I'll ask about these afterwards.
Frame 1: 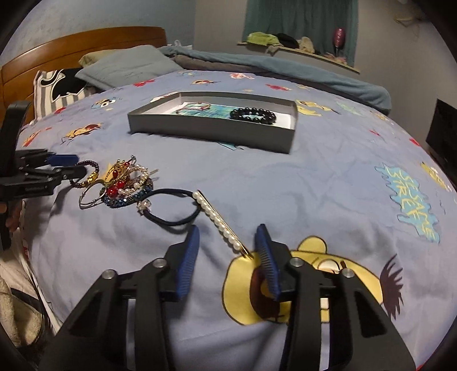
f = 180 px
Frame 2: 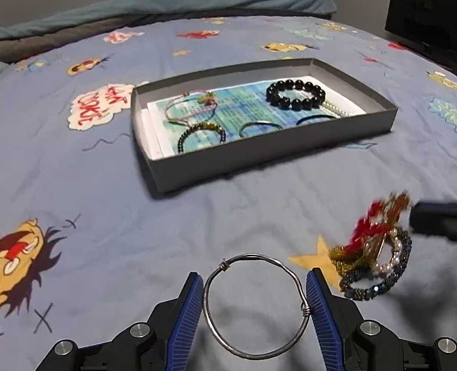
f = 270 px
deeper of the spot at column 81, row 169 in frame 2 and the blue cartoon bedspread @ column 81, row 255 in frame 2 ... the spot at column 81, row 169 in frame 2
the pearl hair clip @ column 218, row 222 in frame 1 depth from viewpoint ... 12.7 cm
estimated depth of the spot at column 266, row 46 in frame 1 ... 165.1 cm
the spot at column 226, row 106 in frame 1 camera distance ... 38.7 cm
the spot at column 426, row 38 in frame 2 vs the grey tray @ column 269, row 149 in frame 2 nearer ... the grey tray @ column 269, row 149 in frame 2
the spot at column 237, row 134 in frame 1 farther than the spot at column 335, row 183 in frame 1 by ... 5.6 cm
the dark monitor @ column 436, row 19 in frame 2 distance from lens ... 99.7 cm
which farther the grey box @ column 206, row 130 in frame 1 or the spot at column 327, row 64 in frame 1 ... the spot at column 327, row 64 in frame 1
